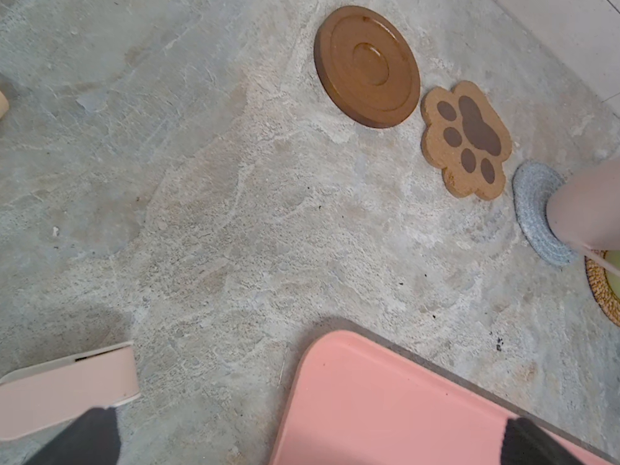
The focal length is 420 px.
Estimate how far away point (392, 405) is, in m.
0.295
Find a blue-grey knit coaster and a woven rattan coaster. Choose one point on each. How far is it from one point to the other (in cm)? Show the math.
Blue-grey knit coaster: at (532, 206), depth ≈ 43.6 cm
Woven rattan coaster: at (608, 297), depth ≈ 45.8 cm
Offset in the image plane ≈ 13.5 cm
Depth offset = 45.8 - 43.6 = 2.2 cm
Distance = √(offset in the image plane² + depth offset²) = √(13.5² + 2.2²) = 13.7 cm
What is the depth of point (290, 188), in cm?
30.9
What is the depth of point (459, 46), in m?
0.462
